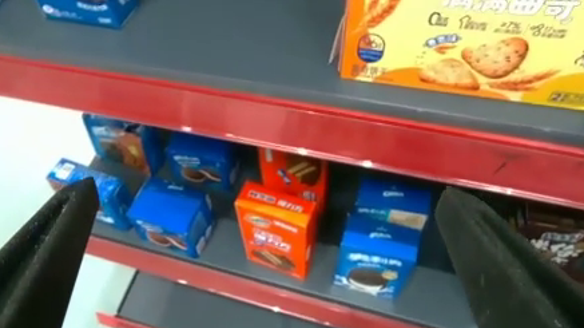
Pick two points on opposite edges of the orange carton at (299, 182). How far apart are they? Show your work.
Actual size ≈ 10.5 cm
Edges: (261, 174), (327, 188)
Apparent size = √((327 − 261)² + (188 − 174)²) = 67 px
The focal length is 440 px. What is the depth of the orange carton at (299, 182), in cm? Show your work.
Distance from the camera = focal length × actual size ÷ apparent size = 440 × 10.5 ÷ 67 = 69.0 cm
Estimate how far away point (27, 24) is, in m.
0.421
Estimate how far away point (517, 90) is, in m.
0.294
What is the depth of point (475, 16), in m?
0.261
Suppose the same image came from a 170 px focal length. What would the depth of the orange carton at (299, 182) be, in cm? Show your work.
Distance from the camera = focal length × actual size ÷ apparent size = 170 × 10.5 ÷ 67 = 26.6 cm
